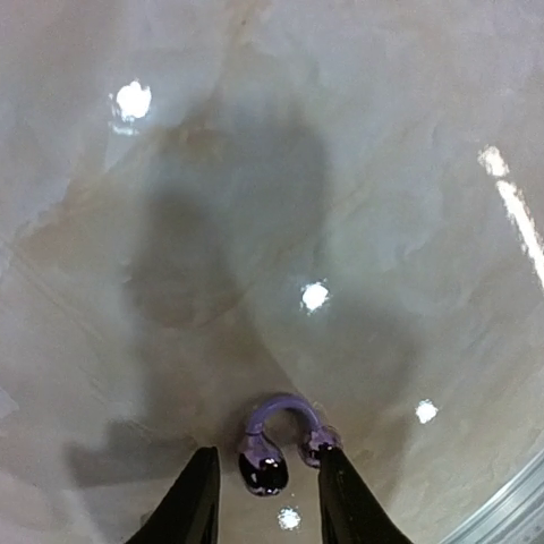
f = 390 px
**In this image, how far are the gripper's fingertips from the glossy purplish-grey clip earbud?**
0.2 centimeters

